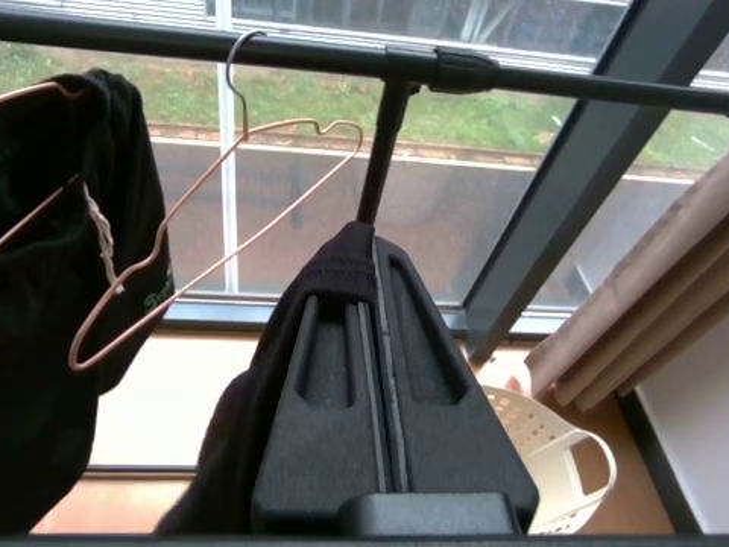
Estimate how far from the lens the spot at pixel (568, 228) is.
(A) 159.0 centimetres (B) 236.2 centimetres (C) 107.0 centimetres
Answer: C
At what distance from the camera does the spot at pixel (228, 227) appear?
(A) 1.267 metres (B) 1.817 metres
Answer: A
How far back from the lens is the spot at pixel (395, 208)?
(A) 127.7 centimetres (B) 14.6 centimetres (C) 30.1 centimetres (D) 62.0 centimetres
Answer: A
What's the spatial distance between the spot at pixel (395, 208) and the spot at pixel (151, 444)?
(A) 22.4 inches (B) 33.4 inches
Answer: B
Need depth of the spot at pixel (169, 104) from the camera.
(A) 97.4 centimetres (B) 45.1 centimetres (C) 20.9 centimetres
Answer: A
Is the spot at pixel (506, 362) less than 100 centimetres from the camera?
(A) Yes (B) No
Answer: B
